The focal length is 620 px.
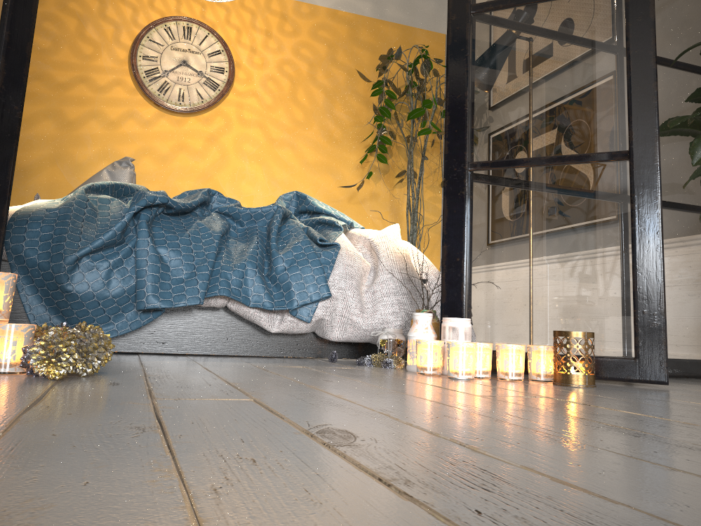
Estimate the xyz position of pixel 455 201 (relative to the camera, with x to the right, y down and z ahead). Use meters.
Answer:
(0.34, -0.20, 2.01)

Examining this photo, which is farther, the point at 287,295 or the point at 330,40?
the point at 330,40

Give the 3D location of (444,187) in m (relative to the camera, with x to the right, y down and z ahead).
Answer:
(0.31, -0.25, 2.03)

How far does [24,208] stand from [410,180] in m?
2.83

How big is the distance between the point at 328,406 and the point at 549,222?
3.79 feet

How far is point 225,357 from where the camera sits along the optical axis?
2.18m

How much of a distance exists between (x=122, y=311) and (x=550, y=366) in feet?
4.40

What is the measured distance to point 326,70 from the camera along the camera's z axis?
4785 millimetres

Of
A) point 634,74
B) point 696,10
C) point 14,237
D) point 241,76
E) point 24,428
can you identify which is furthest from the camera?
point 241,76

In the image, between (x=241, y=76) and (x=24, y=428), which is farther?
(x=241, y=76)

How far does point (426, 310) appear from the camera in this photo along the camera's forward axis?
215 centimetres

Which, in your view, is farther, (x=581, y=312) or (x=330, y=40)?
(x=330, y=40)

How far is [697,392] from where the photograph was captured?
1617 mm

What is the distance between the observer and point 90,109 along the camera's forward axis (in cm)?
417

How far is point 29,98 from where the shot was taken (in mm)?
4051

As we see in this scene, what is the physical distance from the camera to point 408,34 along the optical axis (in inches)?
199

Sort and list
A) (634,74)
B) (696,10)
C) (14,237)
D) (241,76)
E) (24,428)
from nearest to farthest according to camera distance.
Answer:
1. (24,428)
2. (634,74)
3. (14,237)
4. (696,10)
5. (241,76)

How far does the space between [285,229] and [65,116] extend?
2.56m

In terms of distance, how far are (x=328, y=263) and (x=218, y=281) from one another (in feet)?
1.32

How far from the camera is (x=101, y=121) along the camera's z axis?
13.7ft

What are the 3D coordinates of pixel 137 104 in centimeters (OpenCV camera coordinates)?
(-149, -110, 428)

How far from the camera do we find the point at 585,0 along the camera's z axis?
191 centimetres

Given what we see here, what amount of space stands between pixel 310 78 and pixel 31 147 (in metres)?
2.03
